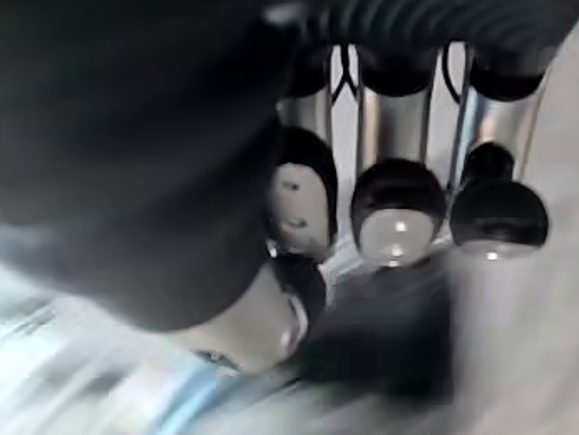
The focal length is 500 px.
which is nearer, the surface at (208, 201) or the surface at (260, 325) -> the surface at (208, 201)
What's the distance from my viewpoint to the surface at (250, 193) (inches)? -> 3.3 inches
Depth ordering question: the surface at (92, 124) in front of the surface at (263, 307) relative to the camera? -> yep
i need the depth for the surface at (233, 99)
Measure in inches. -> 2.8 inches
